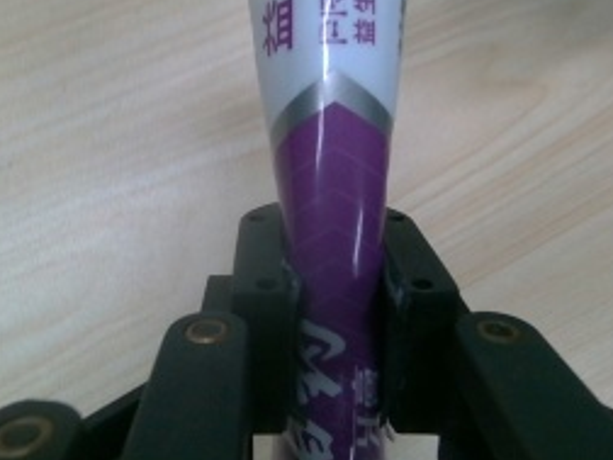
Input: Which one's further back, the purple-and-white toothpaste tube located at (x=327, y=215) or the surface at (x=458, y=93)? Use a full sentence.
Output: Ranking the purple-and-white toothpaste tube located at (x=327, y=215) and the surface at (x=458, y=93) by depth, the farther comes out as the surface at (x=458, y=93).
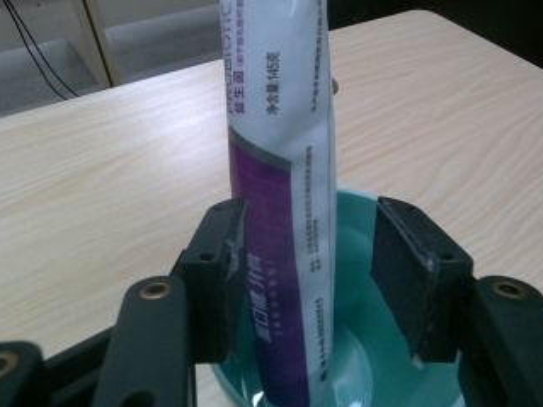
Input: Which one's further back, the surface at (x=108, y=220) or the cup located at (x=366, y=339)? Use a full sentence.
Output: Ranking the surface at (x=108, y=220) and the cup located at (x=366, y=339) by depth, the farther comes out as the surface at (x=108, y=220).
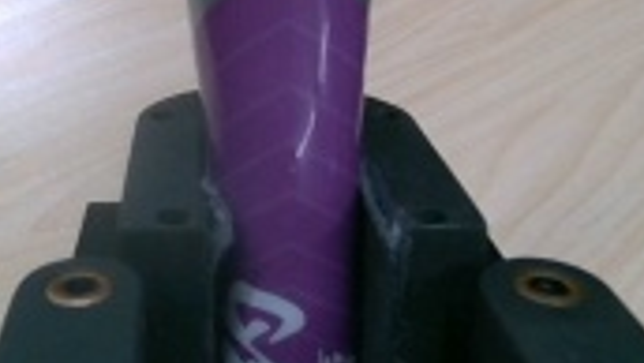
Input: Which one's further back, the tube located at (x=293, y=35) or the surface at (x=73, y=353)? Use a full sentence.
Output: Ranking the tube located at (x=293, y=35) and the surface at (x=73, y=353) by depth, the farther comes out as the tube located at (x=293, y=35).
